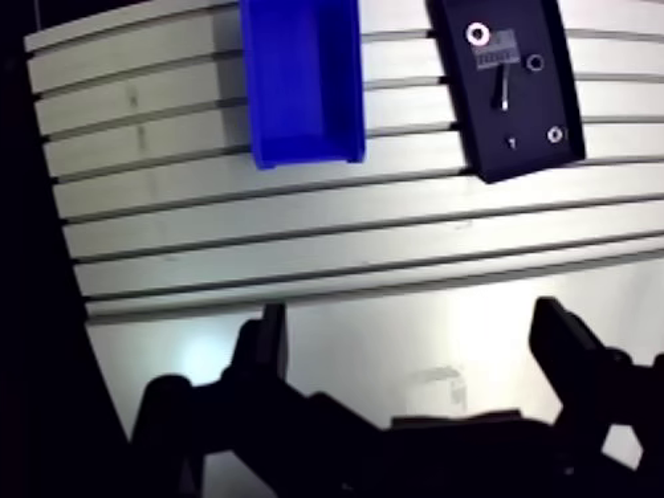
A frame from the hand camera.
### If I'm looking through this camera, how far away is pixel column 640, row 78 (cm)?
About 50.6 centimeters from the camera.

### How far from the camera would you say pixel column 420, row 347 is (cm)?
Maybe 59.7 centimeters.

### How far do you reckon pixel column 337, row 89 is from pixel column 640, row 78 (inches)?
Around 14.6 inches, point to point.

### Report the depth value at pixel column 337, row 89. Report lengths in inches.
The depth is 19.4 inches.

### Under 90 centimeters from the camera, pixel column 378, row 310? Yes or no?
yes

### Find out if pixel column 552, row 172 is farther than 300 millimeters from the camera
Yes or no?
yes

